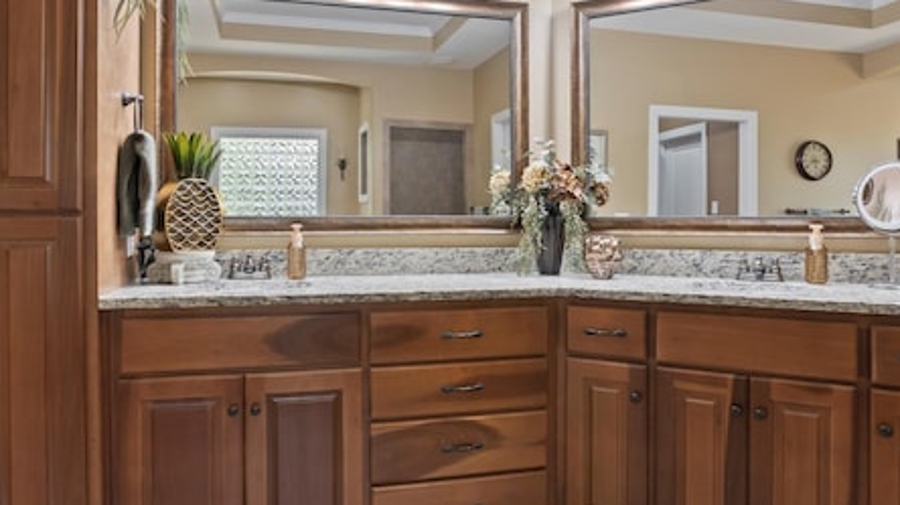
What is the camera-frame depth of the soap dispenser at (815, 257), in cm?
239.6
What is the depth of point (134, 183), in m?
2.25
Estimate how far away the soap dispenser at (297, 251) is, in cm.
256.1
